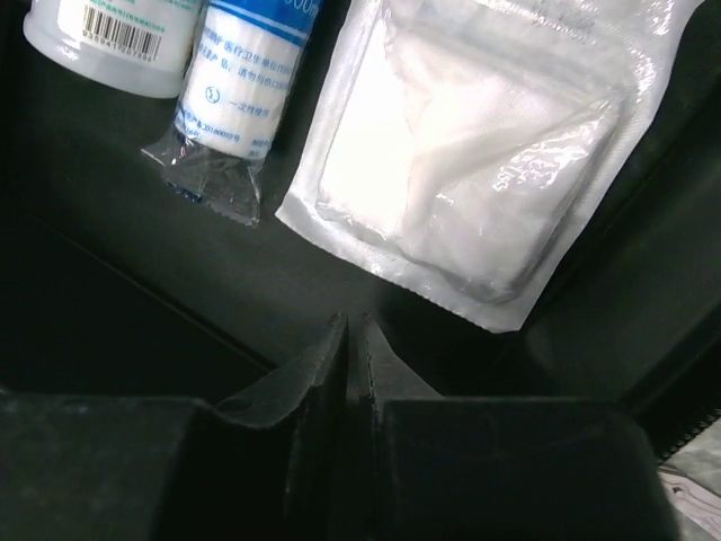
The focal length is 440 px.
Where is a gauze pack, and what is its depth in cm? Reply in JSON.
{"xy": [477, 126], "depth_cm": 12.8}
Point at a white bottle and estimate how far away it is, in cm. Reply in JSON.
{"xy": [131, 45], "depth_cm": 12.4}
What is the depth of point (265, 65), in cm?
12.9
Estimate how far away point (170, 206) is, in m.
0.187
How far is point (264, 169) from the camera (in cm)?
16.6
